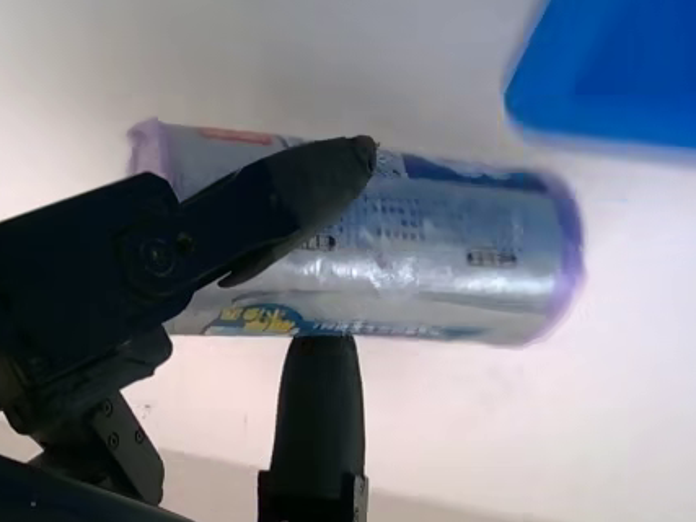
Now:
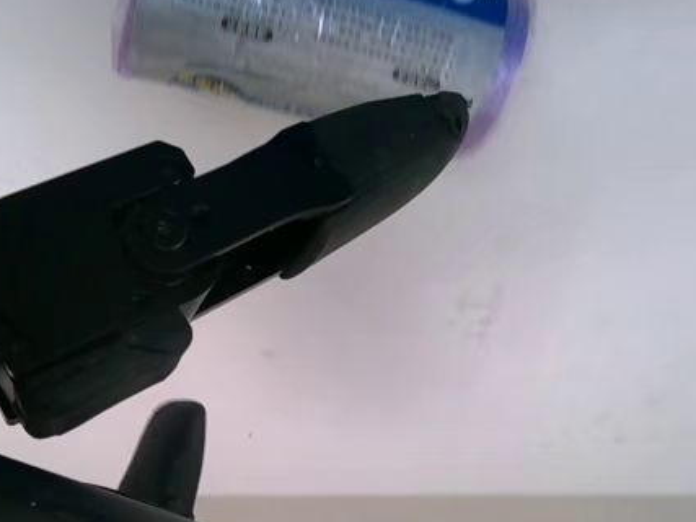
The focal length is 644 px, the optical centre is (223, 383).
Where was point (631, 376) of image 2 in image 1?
[617, 451]
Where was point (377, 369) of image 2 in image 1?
[392, 400]
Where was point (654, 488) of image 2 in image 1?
out of view
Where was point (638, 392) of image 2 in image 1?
[616, 463]
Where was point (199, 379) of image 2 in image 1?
[219, 372]
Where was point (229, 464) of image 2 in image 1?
[218, 436]
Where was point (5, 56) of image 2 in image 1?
[130, 74]
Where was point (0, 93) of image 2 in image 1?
[112, 105]
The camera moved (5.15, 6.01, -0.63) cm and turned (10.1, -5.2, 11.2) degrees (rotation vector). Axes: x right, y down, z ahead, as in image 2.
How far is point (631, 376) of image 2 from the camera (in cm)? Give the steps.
Same point in image 1: (617, 451)
Lens distortion: small
With the camera's turn undone = (617, 451) rotated by (-10.1, 5.2, -11.2) degrees = (732, 484)
Shift in y = 484 − 376 = 108 px
Pixels from centre = 484 − 383 = 101 px
Depth = (focal length × move down − pixels from centre × move ahead) ÷ shift = (644 × 6.01 − 101 × (-0.63)) ÷ 108 = (3870.44 − (-63.63)) ÷ 108 = 3934.07 ÷ 108 = 36.4 cm
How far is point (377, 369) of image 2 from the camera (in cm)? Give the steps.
Same point in image 1: (392, 400)
Lens distortion: small
With the camera's turn undone = (392, 400) rotated by (-10.1, 5.2, -11.2) degrees = (471, 476)
Shift in y = 476 − 369 = 107 px
Pixels from centre = 476 − 383 = 93 px
Depth = (focal length × move down − pixels from centre × move ahead) ÷ shift = (644 × 6.01 − 93 × (-0.63)) ÷ 107 = (3870.44 − (-58.59)) ÷ 107 = 3929.03 ÷ 107 = 36.7 cm
